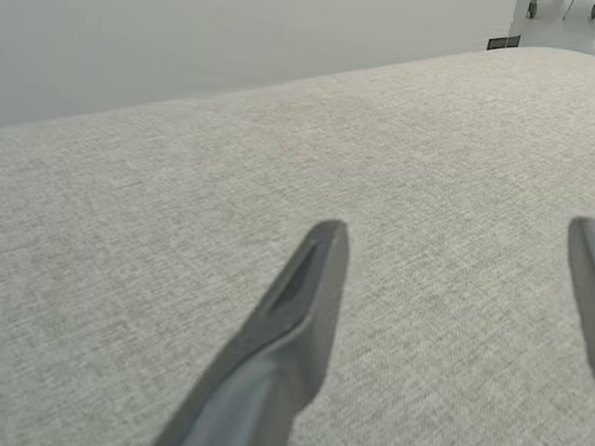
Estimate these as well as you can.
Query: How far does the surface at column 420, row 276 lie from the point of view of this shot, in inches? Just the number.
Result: 7.1
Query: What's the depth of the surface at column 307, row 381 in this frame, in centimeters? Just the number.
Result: 8.4
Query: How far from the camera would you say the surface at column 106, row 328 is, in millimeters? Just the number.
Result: 161
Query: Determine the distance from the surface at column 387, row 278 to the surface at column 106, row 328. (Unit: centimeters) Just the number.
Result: 7.9
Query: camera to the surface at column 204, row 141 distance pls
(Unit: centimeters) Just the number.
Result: 25.8
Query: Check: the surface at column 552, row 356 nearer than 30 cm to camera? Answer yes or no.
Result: yes
